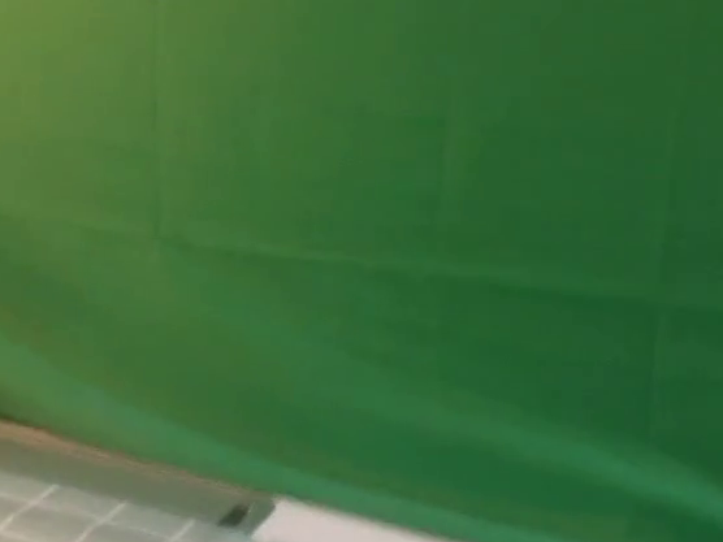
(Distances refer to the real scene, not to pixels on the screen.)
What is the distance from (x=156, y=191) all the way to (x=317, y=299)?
0.11 metres

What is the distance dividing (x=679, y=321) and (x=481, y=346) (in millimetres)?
107

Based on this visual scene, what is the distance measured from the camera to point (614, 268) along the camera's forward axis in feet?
2.00

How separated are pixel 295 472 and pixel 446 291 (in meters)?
0.15

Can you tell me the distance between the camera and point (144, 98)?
0.64 metres

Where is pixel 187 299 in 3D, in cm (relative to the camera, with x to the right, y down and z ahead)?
(-10.0, 1.7, 68.3)

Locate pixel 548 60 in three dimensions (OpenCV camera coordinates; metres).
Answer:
(0.091, -0.102, 0.579)

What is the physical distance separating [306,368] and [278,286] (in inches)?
2.03

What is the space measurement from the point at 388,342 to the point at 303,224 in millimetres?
81

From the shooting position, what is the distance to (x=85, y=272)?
0.70m

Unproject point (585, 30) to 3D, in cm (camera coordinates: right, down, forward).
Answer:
(10.7, -11.4, 56.9)

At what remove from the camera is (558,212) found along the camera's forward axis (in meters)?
0.60

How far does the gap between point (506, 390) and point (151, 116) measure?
0.24m

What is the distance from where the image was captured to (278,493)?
70.7cm

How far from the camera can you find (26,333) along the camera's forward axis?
0.72 metres

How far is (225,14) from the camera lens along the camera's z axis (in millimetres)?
612

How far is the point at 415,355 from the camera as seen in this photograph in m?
0.66

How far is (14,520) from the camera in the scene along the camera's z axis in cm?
64.8
